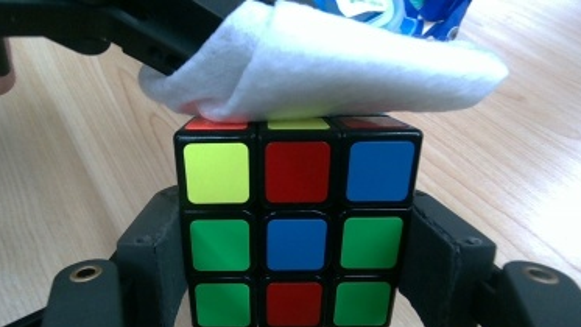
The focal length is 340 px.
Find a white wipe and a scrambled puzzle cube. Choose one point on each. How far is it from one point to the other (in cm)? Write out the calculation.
White wipe: pixel (292, 61), depth ≈ 6.3 cm
Scrambled puzzle cube: pixel (296, 187), depth ≈ 7.6 cm
Gap across the image ≈ 2.4 cm
Depth gap = 7.6 − 6.3 = 1.3 cm
Total distance = √(gap across the image² + depth gap²) = √(2.4² + 1.3²) = 2.7 cm
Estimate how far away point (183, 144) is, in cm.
7.2
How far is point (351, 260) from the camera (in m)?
0.082
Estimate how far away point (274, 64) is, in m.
0.067
